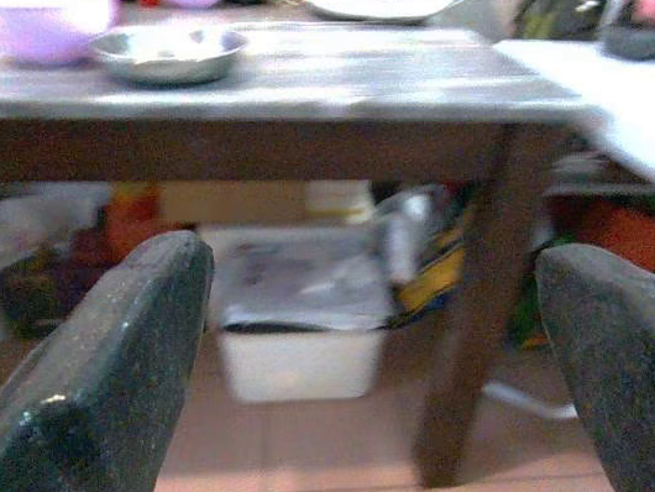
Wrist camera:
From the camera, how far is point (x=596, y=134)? Approximately 51.6 cm.
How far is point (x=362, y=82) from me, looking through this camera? That's 49.1 cm.
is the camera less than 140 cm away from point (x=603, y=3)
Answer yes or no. Yes.
